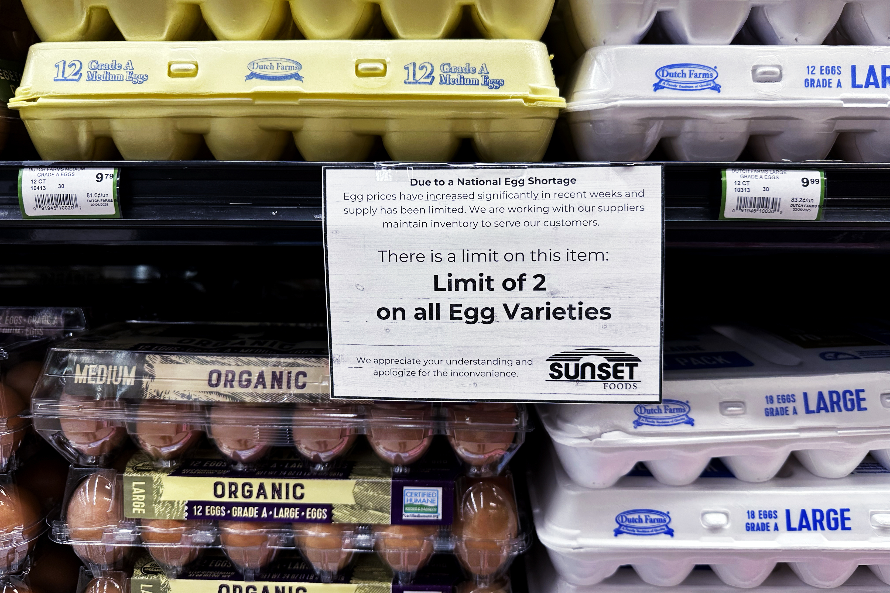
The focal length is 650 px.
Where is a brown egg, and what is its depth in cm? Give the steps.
Location: (485, 527)
Opposite edges: (481, 575), (489, 480)
Size in pixels = √((489 − 481)² + (575 − 480)²) = 95 px
Physical size ≈ 5.9 cm
Depth = focal length × physical size ÷ size in pixels = 650 × 5.9 ÷ 95 = 40.4 cm
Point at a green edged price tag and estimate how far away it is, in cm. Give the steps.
Location: (772, 195)
Opposite edges: (721, 195), (824, 194)
Size in pixels = √((824 − 721)² + (195 − 194)²) = 103 px
Physical size ≈ 5.3 cm
Depth = focal length × physical size ÷ size in pixels = 650 × 5.3 ÷ 103 = 33.4 cm
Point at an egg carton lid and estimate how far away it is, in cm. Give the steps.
Location: (285, 71)
Opposite edges: (22, 80), (552, 71)
Size in pixels = √((552 − 22)² + (80 − 71)²) = 530 px
Physical size ≈ 28.2 cm
Depth = focal length × physical size ÷ size in pixels = 650 × 28.2 ÷ 530 = 34.6 cm
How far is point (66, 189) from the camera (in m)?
0.342
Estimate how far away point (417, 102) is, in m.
0.346
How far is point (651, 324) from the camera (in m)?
0.341
